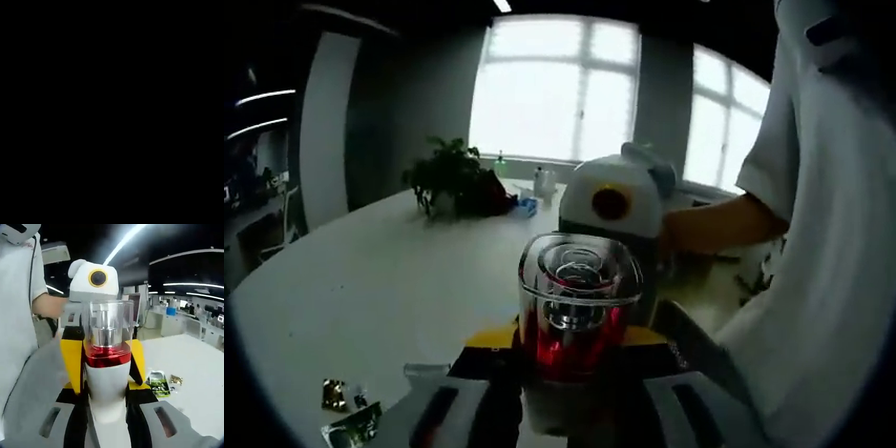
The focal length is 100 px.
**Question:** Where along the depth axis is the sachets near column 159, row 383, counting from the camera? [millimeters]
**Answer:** Depth: 343mm.

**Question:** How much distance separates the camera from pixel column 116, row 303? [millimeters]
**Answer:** Somewhere near 65mm.

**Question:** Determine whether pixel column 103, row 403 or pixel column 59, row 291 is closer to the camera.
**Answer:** Pixel column 103, row 403 is nearer the lens.

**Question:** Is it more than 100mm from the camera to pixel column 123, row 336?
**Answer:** no

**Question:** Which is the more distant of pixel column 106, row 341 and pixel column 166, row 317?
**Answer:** Pixel column 166, row 317 is further away.

